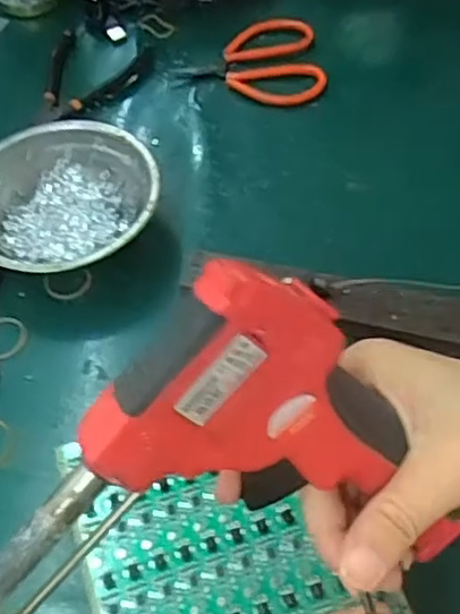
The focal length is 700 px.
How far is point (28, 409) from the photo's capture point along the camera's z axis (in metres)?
0.401

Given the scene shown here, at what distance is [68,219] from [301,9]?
0.979 ft

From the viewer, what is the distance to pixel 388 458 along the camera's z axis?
0.852 ft

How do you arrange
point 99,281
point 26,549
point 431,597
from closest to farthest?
point 26,549 → point 431,597 → point 99,281

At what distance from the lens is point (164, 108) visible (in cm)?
53.5

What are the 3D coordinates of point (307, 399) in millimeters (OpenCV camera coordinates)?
(26, 31, 239)

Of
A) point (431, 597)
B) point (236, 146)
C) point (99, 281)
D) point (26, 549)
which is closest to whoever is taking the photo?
point (26, 549)

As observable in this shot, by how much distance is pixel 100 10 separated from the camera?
0.578 metres

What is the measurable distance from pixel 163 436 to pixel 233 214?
26.9 cm

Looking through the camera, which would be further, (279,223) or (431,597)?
(279,223)

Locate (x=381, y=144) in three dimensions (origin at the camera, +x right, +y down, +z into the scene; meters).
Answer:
(0.106, -0.115, 0.508)

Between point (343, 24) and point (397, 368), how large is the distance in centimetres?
42.4

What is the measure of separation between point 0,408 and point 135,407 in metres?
0.210

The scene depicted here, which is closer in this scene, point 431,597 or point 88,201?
point 431,597

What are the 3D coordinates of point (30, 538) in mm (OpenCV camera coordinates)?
(-68, 79, 235)

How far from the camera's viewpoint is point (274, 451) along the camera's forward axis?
24.4 centimetres

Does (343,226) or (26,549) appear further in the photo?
(343,226)

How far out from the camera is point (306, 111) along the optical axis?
524 mm

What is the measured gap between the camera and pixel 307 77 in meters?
0.539

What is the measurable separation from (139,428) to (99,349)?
0.672 feet

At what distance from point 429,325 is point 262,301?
21.2 centimetres

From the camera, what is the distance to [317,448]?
0.817ft

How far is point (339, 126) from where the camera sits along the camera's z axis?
51.6cm
